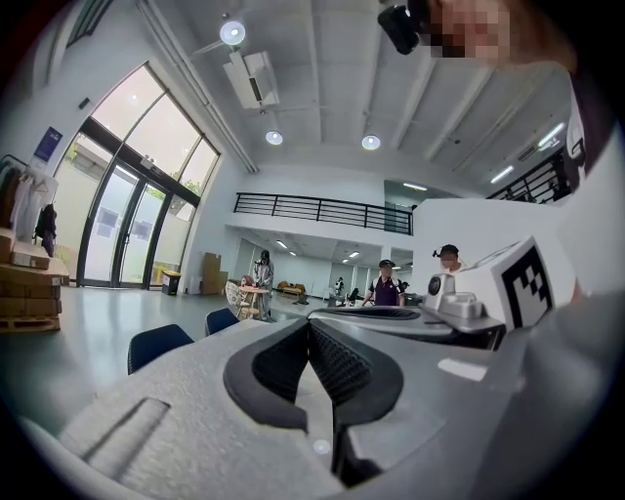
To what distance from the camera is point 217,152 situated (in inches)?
154.22

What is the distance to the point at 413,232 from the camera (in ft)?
13.06

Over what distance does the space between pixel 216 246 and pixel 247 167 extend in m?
3.22

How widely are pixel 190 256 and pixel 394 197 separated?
8.26m

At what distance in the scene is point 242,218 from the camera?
4.74m

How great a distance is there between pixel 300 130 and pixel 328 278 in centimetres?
652.6

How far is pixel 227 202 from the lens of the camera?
4643 mm

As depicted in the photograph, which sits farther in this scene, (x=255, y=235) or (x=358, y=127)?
(x=255, y=235)

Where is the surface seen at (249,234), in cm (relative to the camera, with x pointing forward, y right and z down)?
(624.5, -268.1, -56.4)

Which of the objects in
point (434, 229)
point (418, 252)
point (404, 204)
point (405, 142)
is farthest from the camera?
point (404, 204)

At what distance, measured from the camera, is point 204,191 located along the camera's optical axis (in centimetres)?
377.1

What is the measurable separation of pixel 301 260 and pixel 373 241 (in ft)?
13.58

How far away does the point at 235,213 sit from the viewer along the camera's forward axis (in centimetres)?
479.4

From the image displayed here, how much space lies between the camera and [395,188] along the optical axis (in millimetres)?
5759

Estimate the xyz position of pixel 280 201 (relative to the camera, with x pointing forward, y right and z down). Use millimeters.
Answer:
(4891, -1009, -1580)

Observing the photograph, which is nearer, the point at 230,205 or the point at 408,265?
the point at 230,205

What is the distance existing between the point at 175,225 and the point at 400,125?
753.5 centimetres

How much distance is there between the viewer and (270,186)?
506.9 cm

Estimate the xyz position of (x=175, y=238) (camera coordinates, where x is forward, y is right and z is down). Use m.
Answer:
(3.162, -3.635, -0.237)

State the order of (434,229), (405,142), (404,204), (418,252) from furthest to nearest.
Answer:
(404,204), (405,142), (418,252), (434,229)

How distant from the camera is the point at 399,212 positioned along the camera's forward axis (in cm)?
438.8

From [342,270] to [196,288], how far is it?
6178 mm

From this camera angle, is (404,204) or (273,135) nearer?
(273,135)
